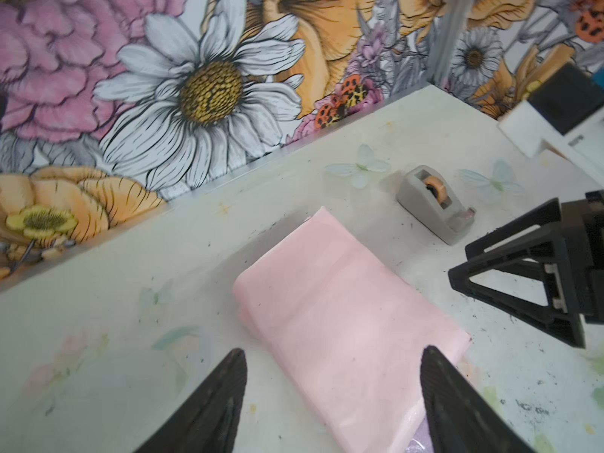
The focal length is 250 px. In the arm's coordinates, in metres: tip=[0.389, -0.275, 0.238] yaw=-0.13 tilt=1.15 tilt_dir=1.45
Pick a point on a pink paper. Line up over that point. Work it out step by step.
Pink paper: pixel (335, 299)
Spot straight below the gripper: (337, 405)
Gap right in the image ≈ -0.001 m
Gap up in the image ≈ 0.083 m
Image right, in the arm's axes = (cos(yaw), sin(yaw)) = (cos(-0.13), sin(-0.13)) = (0.992, -0.130)
Image up, in the arm's axes = (-sin(yaw), cos(yaw)) = (0.130, 0.992)
Move = gap right × image right + gap up × image up = -0.001 × (0.992, -0.130) + 0.083 × (0.130, 0.992) = (0.010, 0.082) m
Goal = tip + move = (0.389, -0.275) + (0.010, 0.082) = (0.399, -0.193) m
Length of the move = √(0.010² + 0.082²) = 0.083 m
Lined up to begin with (within 0.02 m)? 0.083 ≥ 0.02, so no
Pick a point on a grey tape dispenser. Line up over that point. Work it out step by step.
Grey tape dispenser: pixel (433, 204)
Spot straight below the gripper: (337, 405)
Gap right in the image ≈ 0.146 m
Gap up in the image ≈ 0.233 m
Image right, in the arm's axes = (cos(yaw), sin(yaw)) = (cos(-0.13), sin(-0.13)) = (0.992, -0.130)
Image up, in the arm's axes = (-sin(yaw), cos(yaw)) = (0.130, 0.992)
Move = gap right × image right + gap up × image up = 0.146 × (0.992, -0.130) + 0.233 × (0.130, 0.992) = (0.175, 0.212) m
Goal = tip + move = (0.389, -0.275) + (0.175, 0.212) = (0.564, -0.063) m
Length of the move = √(0.175² + 0.212²) = 0.275 m
Lined up to begin with (within 0.02 m)? 0.275 ≥ 0.02, so no
